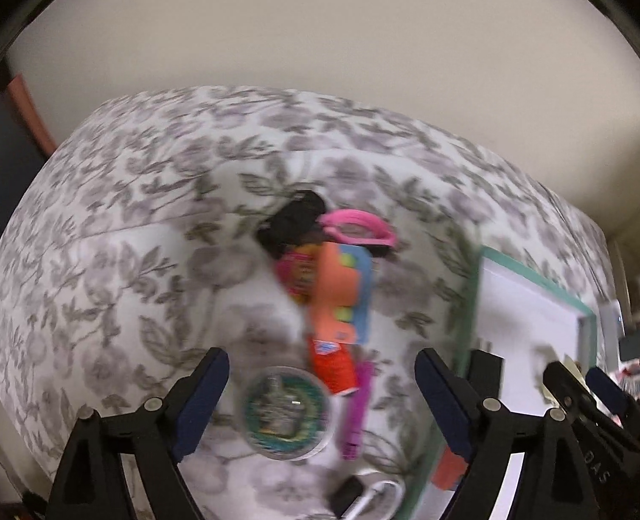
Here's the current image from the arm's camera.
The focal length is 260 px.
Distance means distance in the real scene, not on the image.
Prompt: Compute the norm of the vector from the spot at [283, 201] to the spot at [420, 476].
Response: about 0.283 meters

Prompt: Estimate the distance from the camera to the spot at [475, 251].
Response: about 0.248 meters

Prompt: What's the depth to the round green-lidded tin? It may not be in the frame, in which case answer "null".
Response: about 0.154 meters

